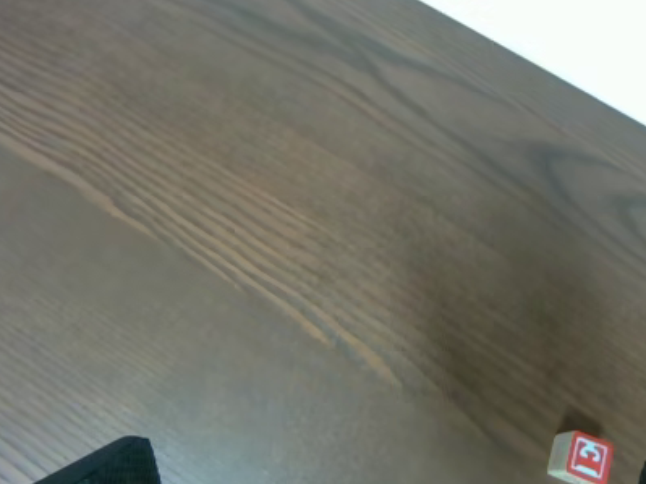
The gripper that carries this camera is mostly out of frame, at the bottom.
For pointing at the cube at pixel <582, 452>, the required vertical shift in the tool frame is down.
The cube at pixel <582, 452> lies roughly 30.4 cm from the fingertips.
